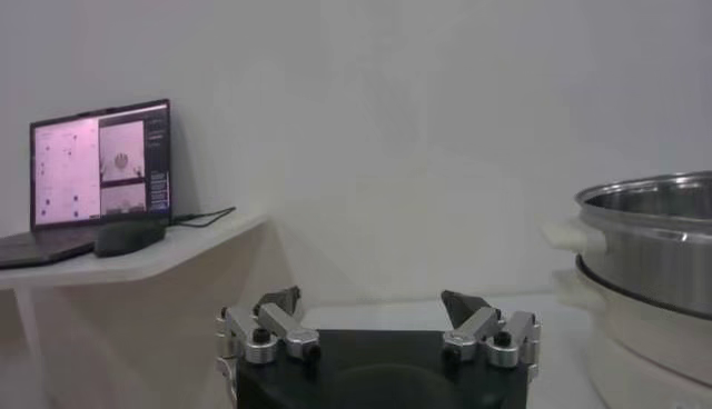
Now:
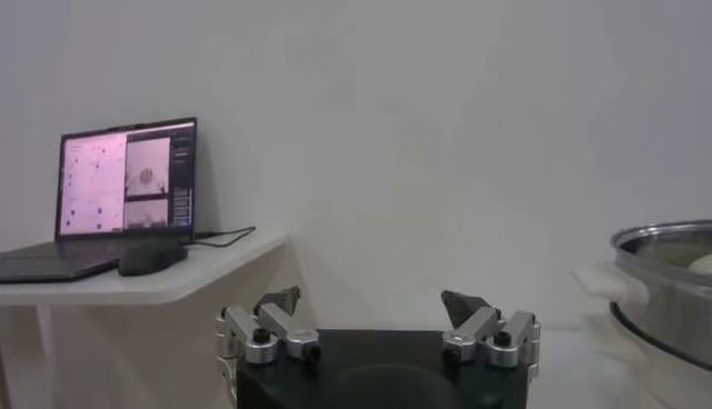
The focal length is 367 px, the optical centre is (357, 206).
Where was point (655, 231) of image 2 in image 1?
[618, 188]
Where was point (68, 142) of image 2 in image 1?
[37, 130]
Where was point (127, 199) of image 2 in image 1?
[103, 185]
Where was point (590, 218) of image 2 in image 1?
[562, 183]
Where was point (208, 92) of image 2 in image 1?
[180, 73]
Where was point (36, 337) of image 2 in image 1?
[19, 329]
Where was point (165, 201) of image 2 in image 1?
[142, 185]
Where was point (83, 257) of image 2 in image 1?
[59, 242]
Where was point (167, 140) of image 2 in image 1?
[140, 123]
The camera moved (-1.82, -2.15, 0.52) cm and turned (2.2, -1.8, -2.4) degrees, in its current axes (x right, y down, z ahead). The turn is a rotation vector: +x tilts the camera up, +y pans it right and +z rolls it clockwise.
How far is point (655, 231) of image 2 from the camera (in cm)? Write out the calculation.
In image 1: (618, 188)
Lens distortion: small
Without the rotation = (618, 188) rotated by (-2.2, 1.8, 2.4) degrees = (636, 213)
Disparity in x = 636 - 655 = -19 px
Pixels from centre = 636 - 357 = 279 px
Depth = (focal length · move right - pixels from centre · move ahead) / disparity = (367 · (-1.82) - 279 · 0.52) / (-19) = (-667.94 - 145.08) / (-19) = -813.02 / (-19) = 42.8 cm
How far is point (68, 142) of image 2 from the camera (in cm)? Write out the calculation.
In image 1: (37, 130)
Lens distortion: small
Without the rotation = (37, 130) rotated by (-2.2, 1.8, 2.4) degrees = (62, 134)
Disparity in y = 134 - 142 = -8 px, too small to triangulate
Depth by eye ≈ 83.8 cm
